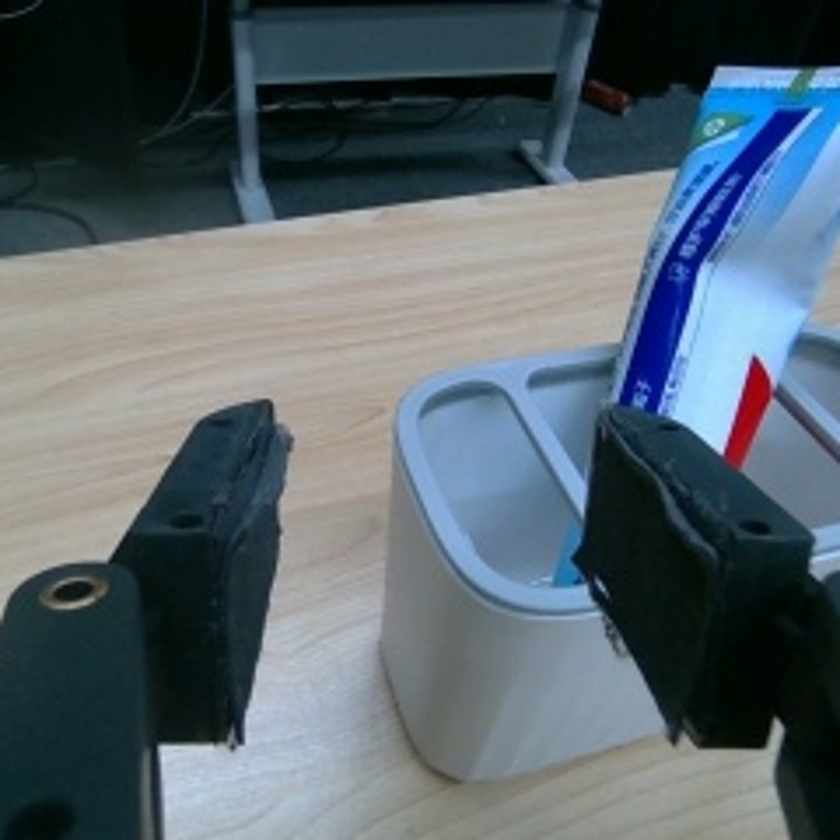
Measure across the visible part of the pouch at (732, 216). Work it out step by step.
Real size: about 4.3 cm
Edges: (672, 189), (827, 261)
Size in pixels = sqrt((827 - 672)^2 + (261 - 189)^2) = 171 px
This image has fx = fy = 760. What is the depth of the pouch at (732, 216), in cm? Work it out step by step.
Distance = focal length * real size / size in pixels = 760 * 4.3 / 171 = 19.1 cm
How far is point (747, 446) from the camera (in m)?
0.209
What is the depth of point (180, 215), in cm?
166.2
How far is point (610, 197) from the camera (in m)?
0.513
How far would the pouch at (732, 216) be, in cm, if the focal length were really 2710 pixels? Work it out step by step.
Distance = focal length * real size / size in pixels = 2710 * 4.3 / 171 = 68.1 cm
